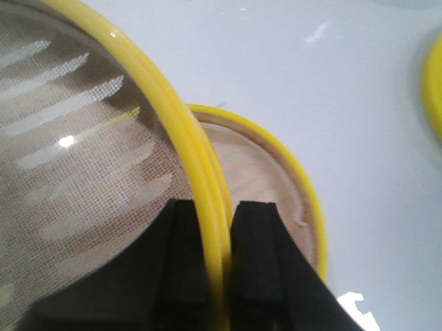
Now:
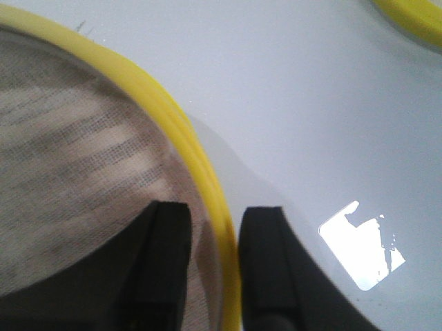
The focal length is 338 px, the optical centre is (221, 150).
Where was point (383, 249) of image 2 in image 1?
out of view
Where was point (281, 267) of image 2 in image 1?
on the gripper
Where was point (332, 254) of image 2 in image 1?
out of view
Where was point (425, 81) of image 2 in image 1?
out of view
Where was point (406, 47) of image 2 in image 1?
out of view
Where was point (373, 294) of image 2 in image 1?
out of view
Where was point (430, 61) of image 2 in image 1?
out of view
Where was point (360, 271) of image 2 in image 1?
out of view
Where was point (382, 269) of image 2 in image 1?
out of view
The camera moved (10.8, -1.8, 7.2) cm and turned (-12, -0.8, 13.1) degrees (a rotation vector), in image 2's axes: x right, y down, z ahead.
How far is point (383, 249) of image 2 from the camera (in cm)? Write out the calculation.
Same point in image 1: out of view, so can't triangulate
Depth by eye: about 23.5 cm
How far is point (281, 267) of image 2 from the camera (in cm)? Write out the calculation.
Same point in image 1: it moves with the camera, so can't triangulate
Depth by eye: about 8.1 cm
